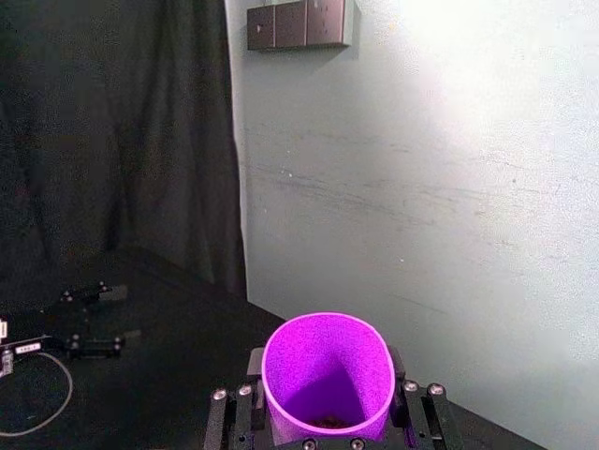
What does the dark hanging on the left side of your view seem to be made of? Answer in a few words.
Black fabric
Tell me how far into the scene the cup near (328, 374) sits, measured from the camera.
About 16.7 centimeters.
Verify: point (88, 292) has smaller depth from the camera than point (89, 54). Yes or no?
Yes.
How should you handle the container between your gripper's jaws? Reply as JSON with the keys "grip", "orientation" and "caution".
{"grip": "firm enough to hold it without squeezing it out of shape", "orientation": "keep the open end up", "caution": "move slowly, as there may be something inside that could spill"}
Estimate the distance from the camera to the dark curtain near (111, 142).
About 84.3 centimeters.
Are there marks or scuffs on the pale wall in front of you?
Yes, the pale wall has several dark scuffs and scratches on it.
Work out how far point (366, 181) is from the camera's viewpoint.
About 80.6 centimeters.
